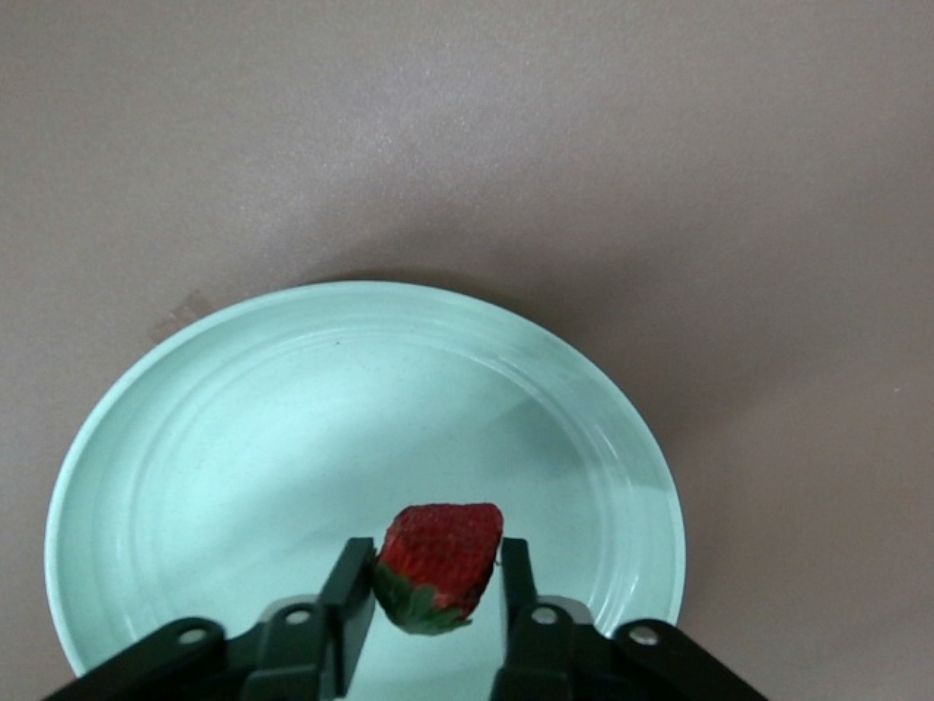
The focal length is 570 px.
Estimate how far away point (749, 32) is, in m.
0.169
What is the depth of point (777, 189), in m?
0.180
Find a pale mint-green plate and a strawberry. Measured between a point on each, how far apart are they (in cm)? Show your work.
Pale mint-green plate: at (273, 434), depth ≈ 18.4 cm
Strawberry: at (432, 570), depth ≈ 13.9 cm
Gap in the image plane ≈ 6.1 cm
Depth gap = 18.4 − 13.9 = 4.5 cm
Total distance = √(gap in the image plane² + depth gap²) = √(6.1² + 4.5²) = 7.6 cm
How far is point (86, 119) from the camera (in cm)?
16.6
